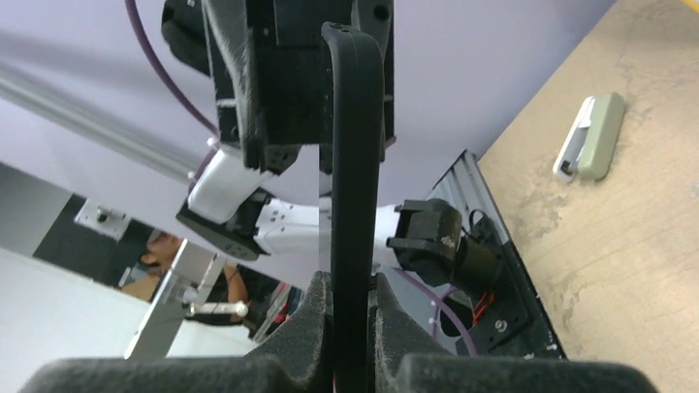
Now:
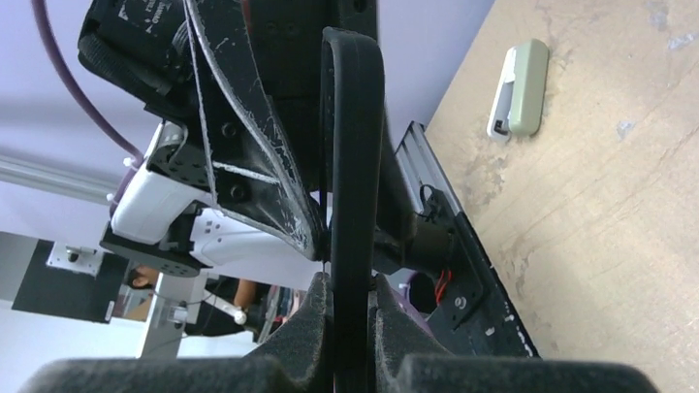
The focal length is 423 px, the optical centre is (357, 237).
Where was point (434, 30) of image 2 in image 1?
[508, 68]
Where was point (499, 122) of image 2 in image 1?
[567, 163]
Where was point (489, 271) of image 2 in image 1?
[534, 300]
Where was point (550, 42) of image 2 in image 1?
[628, 98]
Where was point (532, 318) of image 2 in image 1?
[577, 350]
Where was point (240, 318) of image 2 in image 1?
[242, 310]
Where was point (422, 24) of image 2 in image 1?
[497, 61]
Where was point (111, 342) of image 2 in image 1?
[101, 311]
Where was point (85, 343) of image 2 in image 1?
[76, 308]
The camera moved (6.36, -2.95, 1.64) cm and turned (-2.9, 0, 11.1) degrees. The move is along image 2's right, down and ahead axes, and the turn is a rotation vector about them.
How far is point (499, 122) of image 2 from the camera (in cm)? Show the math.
In image 1: (567, 163)
Lens distortion: small
With the camera's turn undone = (567, 163) rotated by (2.9, 0, -11.1) degrees = (549, 101)
Disparity in x = 549 - 499 = 50 px
Pixels from centre = 549 - 357 = 192 px
Depth = (focal length · move right - pixels from centre · move ahead) / disparity = (423 · 6.36 - 192 · 1.64) / 50 = (2690.28 - 314.88) / 50 = 2375.4 / 50 = 47.5 cm
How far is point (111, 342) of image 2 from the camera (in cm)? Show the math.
In image 1: (101, 311)
Lens distortion: small
With the camera's turn undone = (101, 311) rotated by (2.9, 0, -11.1) degrees = (120, 336)
Disparity in x = 120 - 111 = 9 px, too small to triangulate
Estimated depth ≈ 276.3 cm
